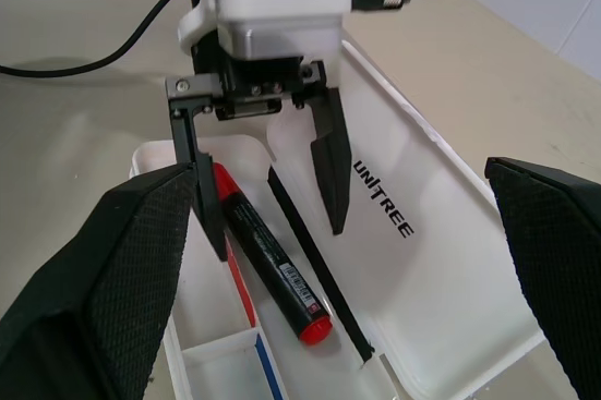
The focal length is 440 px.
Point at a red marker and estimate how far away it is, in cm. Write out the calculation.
Position in the image: (301, 308)
Opposite edges: (251, 263), (278, 245)
Span in the image = √((278 - 251)² + (263 - 245)²) = 32 px
Real span ≈ 1.7 cm
Distance from the camera = focal length · real span / span in the image = 440 · 1.7 / 32 = 23.4 cm
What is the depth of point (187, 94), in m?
0.196
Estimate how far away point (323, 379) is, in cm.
19.8
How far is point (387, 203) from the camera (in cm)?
22.1
